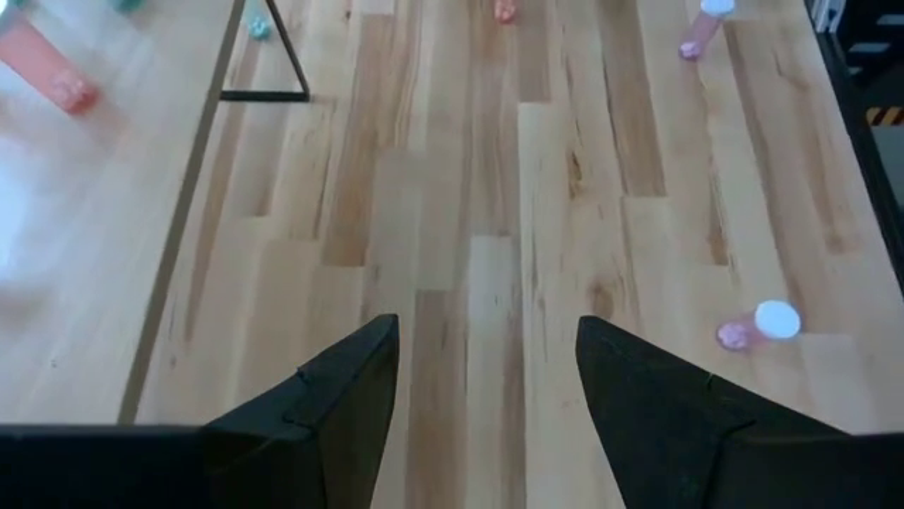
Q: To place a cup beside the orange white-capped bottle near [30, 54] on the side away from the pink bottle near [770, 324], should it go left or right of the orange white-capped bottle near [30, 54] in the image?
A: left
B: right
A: A
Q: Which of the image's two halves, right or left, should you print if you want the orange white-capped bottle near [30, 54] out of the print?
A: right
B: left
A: A
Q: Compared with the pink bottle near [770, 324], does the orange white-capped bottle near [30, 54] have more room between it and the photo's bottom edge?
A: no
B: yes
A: B
